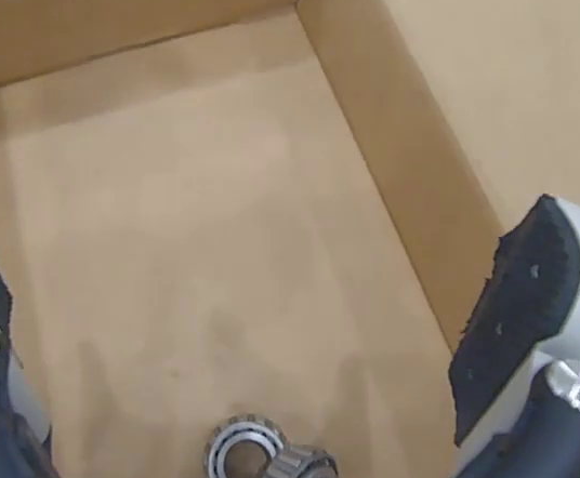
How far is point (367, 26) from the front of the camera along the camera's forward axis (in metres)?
0.238

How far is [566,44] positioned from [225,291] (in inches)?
7.07

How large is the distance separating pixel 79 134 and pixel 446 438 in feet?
0.757

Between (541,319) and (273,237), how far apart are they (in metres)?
0.177

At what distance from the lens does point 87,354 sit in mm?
235

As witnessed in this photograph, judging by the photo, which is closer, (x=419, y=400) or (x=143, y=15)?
(x=419, y=400)

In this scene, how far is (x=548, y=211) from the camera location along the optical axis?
0.096 meters

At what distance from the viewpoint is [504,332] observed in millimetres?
96

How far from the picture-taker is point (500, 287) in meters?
0.103

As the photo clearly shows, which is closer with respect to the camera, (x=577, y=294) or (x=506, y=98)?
(x=577, y=294)

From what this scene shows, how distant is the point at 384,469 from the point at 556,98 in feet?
0.544

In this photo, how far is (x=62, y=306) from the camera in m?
0.241

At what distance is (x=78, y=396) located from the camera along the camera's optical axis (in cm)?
23.0

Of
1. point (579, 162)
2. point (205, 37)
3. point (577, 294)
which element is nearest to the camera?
point (577, 294)

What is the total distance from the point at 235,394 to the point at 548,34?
201mm

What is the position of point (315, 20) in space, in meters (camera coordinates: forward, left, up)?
(0.279, -0.013, 0.122)

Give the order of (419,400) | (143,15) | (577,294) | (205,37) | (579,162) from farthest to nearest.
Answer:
(205,37), (143,15), (419,400), (579,162), (577,294)

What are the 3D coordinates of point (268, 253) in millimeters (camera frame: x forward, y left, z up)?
(253, 12, -6)

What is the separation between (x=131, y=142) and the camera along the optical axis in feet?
0.874

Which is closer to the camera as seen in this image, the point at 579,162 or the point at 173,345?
the point at 579,162

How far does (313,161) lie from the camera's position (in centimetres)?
26.8

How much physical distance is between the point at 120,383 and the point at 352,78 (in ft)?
0.603

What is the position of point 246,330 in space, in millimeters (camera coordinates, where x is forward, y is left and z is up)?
(242, 21, -41)
